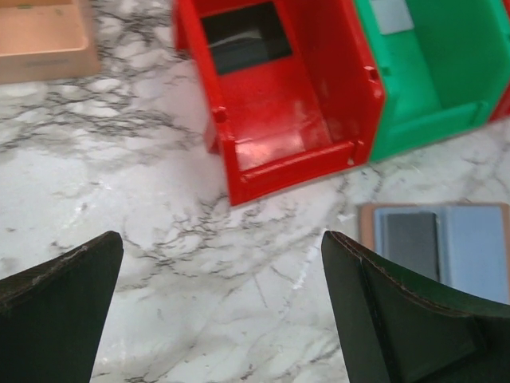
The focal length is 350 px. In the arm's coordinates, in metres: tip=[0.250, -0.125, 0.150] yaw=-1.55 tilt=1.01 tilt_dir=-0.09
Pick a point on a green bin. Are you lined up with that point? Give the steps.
Green bin: pixel (444, 45)
Where the gripper would land if it went straight down: (200, 240)
Offset right in the image ≈ 0.212 m
Offset up in the image ≈ 0.171 m
Image right, in the arm's axes = (cos(yaw), sin(yaw)) = (cos(-1.55), sin(-1.55)) = (0.021, -1.000)
Image up, in the arm's axes = (-sin(yaw), cos(yaw)) = (1.000, 0.021)
Move = offset right · image right + offset up · image up = 0.212 · (0.021, -1.000) + 0.171 · (1.000, 0.021) = (0.175, -0.208) m
Target = tip + move = (0.250, -0.125) + (0.175, -0.208) = (0.425, -0.333) m
Length of the move = √(0.175² + (-0.208)²) = 0.272 m
Lined up (within 0.02 m)? 0.272 ≥ 0.02, so no
